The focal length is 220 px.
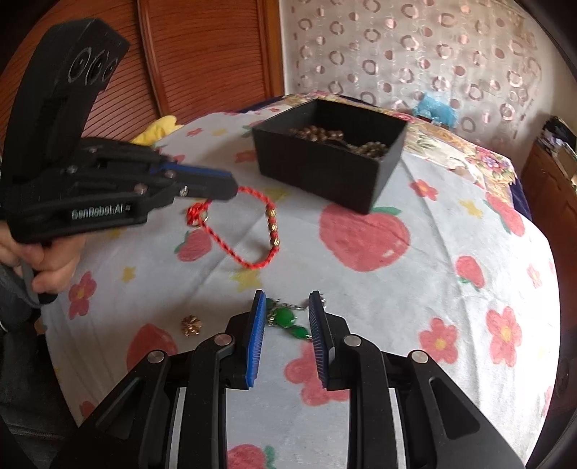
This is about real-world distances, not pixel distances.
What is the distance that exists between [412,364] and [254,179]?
0.218m

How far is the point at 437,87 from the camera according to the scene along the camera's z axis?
1.157m

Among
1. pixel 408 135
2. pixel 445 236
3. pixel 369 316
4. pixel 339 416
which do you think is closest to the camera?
pixel 339 416

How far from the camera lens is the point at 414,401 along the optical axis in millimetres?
49

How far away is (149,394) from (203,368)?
0.071ft

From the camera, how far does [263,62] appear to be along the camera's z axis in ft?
3.184

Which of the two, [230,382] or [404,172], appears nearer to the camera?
[230,382]

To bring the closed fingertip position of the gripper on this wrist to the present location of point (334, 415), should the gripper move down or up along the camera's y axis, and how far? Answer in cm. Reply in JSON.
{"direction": "down", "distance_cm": 6.1}

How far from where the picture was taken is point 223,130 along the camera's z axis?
332mm

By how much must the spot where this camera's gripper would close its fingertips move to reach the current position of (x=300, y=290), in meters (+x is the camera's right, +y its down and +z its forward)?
(0.008, -0.004, 0.018)

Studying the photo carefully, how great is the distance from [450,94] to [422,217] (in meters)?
1.936

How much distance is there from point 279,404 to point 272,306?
0.209 feet

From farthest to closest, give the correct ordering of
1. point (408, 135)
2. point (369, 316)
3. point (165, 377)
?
1. point (408, 135)
2. point (369, 316)
3. point (165, 377)

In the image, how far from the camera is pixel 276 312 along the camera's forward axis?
13.3 cm

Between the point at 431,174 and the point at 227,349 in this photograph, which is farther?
the point at 431,174

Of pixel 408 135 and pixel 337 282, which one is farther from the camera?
pixel 408 135

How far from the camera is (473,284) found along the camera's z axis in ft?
0.438

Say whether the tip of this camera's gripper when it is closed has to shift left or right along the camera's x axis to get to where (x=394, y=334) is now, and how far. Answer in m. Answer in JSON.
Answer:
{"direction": "right", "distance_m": 0.067}

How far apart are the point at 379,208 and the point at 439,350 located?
13.3 cm

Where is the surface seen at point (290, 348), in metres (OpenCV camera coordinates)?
(0.002, 0.063, 0.124)

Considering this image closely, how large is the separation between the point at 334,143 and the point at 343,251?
0.120m

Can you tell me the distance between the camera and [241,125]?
13.39 inches

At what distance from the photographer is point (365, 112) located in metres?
0.222

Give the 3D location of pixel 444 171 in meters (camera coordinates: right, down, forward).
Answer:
(0.207, -0.095, 0.229)

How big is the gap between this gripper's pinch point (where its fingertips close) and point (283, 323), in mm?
12

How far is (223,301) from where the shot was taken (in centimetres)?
14.6

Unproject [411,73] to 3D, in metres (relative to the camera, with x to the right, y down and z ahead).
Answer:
(1.018, -1.391, 1.204)
